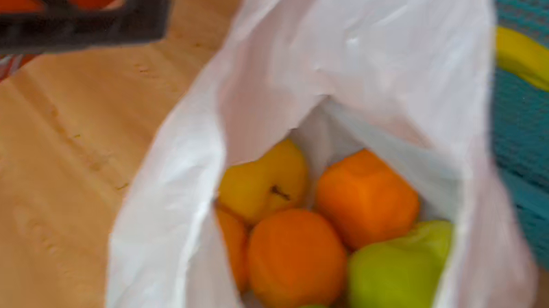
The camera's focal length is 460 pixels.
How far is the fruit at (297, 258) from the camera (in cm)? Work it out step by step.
Physical size ≈ 7.3 cm
Edges: (247, 267), (345, 251)
Size in the image = sqrt((345 - 247)^2 + (267 - 251)^2) = 99 px
Distance from the camera = focal length * physical size / size in the image = 460 * 7.3 / 99 = 33.9 cm
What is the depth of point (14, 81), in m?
0.606
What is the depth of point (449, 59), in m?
0.164
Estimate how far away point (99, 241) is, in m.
0.434
